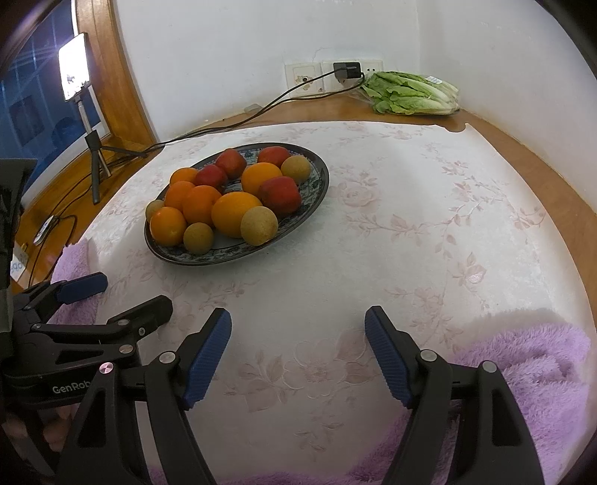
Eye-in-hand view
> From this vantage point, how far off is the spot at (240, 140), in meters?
0.329
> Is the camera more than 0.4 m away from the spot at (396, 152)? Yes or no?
No
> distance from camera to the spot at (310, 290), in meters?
0.141
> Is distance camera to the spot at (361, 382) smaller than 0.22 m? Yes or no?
Yes
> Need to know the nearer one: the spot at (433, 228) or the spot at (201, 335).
spot at (201, 335)
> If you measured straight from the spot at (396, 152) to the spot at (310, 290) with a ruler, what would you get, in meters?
0.201
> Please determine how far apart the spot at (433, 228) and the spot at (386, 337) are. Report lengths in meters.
0.112
